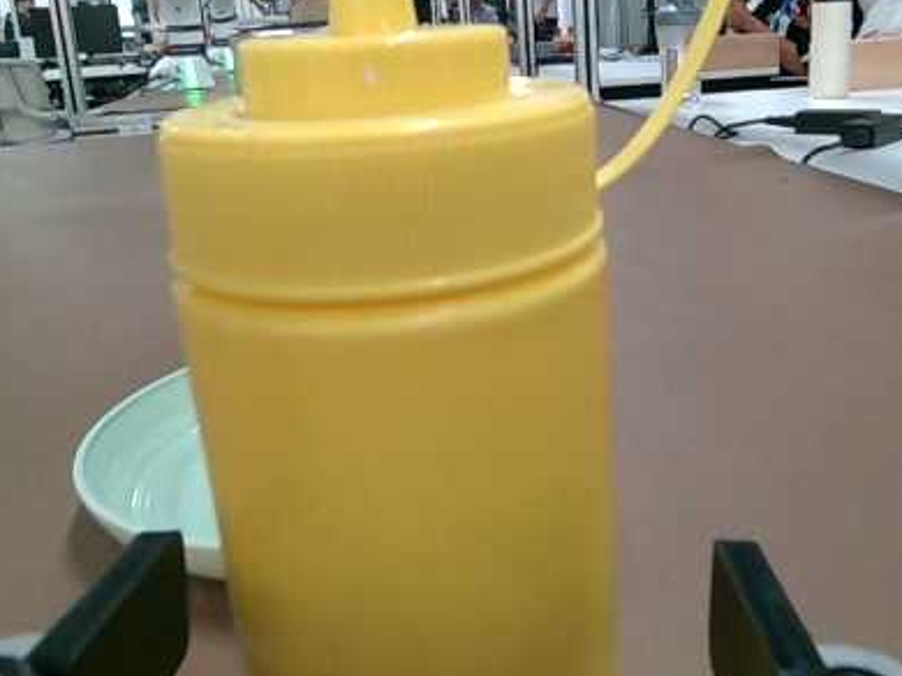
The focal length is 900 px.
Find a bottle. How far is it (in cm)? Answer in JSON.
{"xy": [385, 211], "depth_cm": 10.1}
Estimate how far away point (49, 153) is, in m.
1.452
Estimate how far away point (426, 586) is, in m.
0.114
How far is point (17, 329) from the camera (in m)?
0.565
